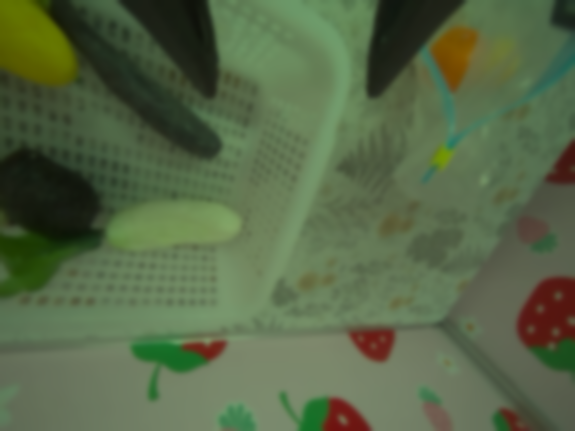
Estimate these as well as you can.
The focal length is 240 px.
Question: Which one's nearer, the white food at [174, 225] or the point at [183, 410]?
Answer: The white food at [174, 225]

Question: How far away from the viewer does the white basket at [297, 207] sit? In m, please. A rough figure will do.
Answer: About 0.22 m

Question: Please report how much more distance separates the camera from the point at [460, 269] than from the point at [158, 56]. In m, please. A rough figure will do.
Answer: About 0.35 m

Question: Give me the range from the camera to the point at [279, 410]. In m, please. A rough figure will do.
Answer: About 0.38 m

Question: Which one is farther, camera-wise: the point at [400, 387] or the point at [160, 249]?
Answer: The point at [400, 387]

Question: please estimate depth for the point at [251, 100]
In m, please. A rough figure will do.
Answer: About 0.27 m

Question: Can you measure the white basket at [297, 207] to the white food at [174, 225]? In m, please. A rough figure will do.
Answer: About 0.13 m

